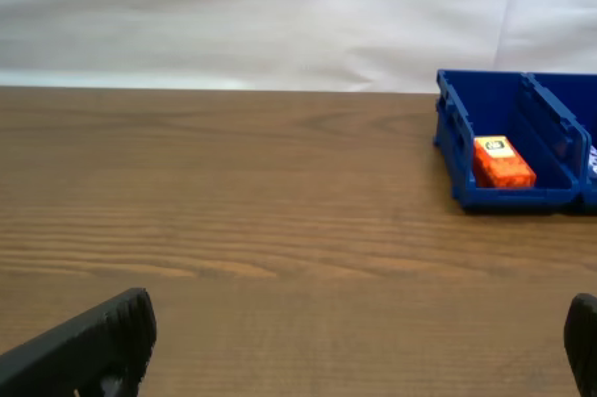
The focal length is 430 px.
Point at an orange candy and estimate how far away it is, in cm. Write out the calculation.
Pixel: (501, 168)
Edge pixels: (474, 161), (524, 161)
Size in the image = 524 - 474 = 50 px
Physical size ≈ 4.4 cm
Distance from the camera = focal length × physical size / size in the image = 430 × 4.4 / 50 = 37.8 cm
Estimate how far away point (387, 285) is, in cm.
31.3
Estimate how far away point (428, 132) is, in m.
0.517
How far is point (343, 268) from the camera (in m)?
0.325
